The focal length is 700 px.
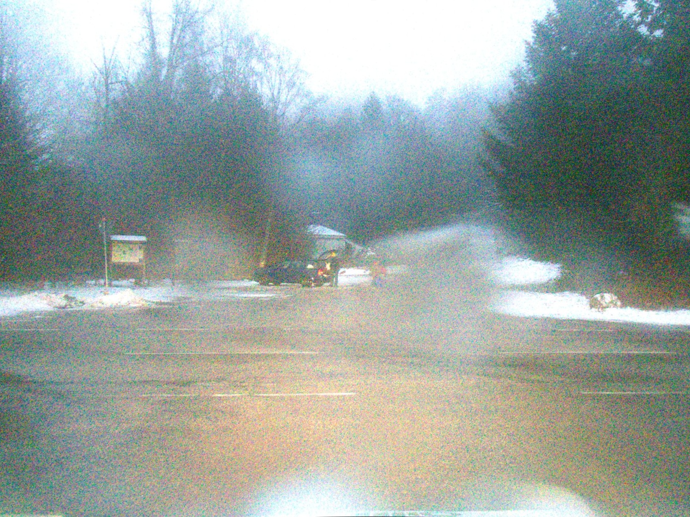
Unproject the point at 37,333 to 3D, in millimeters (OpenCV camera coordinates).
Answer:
(-6113, 1432, 14120)

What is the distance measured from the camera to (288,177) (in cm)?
4103

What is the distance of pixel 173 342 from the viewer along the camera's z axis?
1197 centimetres

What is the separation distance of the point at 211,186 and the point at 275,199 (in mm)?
4110

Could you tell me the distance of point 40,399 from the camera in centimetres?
741

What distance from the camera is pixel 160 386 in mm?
8222

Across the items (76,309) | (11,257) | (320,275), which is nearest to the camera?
(76,309)

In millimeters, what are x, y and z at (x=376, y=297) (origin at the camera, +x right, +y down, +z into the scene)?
(1258, 1515, 27975)

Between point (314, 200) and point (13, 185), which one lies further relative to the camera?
point (314, 200)

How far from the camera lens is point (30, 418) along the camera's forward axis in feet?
22.2

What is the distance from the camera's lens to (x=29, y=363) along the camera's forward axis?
32.5ft

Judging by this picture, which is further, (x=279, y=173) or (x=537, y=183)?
(x=279, y=173)

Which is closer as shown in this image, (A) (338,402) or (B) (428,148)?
(A) (338,402)

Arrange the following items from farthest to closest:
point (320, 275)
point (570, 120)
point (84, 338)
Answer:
point (320, 275) > point (570, 120) > point (84, 338)

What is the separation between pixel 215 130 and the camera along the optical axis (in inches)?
1473

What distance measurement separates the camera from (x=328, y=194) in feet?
136

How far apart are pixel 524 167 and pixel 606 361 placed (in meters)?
28.4

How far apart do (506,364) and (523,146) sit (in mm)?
29343

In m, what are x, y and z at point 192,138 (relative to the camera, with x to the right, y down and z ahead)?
(-7.18, -5.44, 33.20)

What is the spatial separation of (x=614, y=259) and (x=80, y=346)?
1384 inches

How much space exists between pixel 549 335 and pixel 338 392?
7.07 metres

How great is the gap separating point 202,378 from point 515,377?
3.93 metres

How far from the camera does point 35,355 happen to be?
10.4 meters
